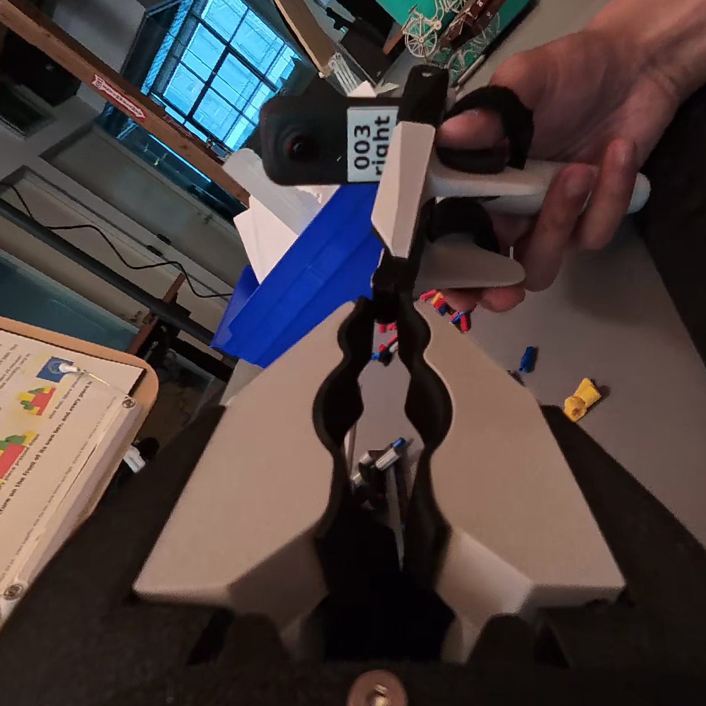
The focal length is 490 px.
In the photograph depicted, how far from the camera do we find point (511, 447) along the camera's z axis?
0.278 feet

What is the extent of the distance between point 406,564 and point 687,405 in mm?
146

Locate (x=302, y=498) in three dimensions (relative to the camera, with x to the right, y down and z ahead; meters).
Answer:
(-0.007, 0.023, 0.077)

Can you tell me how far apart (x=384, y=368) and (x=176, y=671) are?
0.36 meters

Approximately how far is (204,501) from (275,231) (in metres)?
0.58

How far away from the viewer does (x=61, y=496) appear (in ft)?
1.52

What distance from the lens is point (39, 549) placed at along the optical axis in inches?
16.41

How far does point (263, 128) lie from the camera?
10.47 inches

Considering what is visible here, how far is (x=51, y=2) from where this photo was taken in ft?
16.32

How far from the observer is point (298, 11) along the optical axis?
144.4 cm

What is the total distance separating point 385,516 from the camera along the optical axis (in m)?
0.28

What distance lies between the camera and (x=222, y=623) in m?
0.06

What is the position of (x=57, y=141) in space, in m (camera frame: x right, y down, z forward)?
(-2.955, -2.136, 5.261)

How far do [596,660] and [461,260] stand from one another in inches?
6.52

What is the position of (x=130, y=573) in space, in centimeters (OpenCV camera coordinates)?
(-2.9, 3.0, 6.8)

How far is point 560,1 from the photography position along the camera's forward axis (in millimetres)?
580
